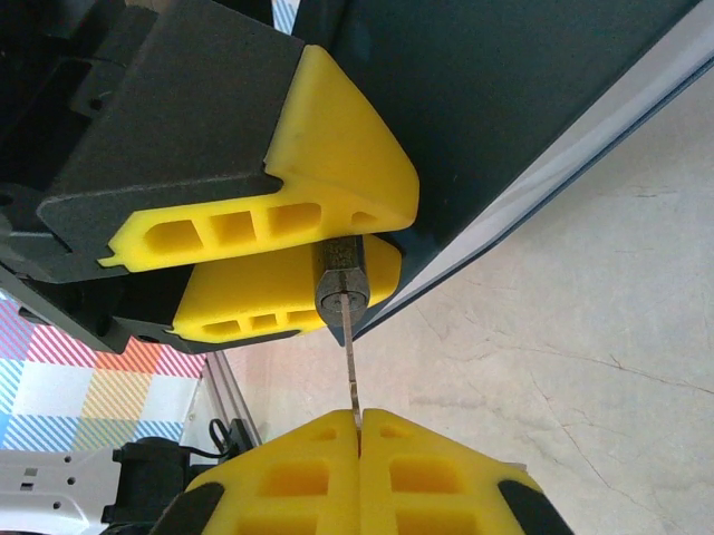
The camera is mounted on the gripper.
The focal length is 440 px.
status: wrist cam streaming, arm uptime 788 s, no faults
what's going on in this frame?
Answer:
Two grippers with yellow fingers face each other over a pale veined surface, one pinching a thin metal piece that meets a dark metal part held by the other.
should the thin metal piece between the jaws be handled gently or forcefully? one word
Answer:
Gently
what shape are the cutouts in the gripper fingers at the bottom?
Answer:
They're roughly rectangular with rounded corners.
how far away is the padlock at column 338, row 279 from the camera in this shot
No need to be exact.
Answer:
96 mm.
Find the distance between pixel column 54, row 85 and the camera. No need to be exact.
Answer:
89 mm.
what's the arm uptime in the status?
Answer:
The arm uptime is 788 s.
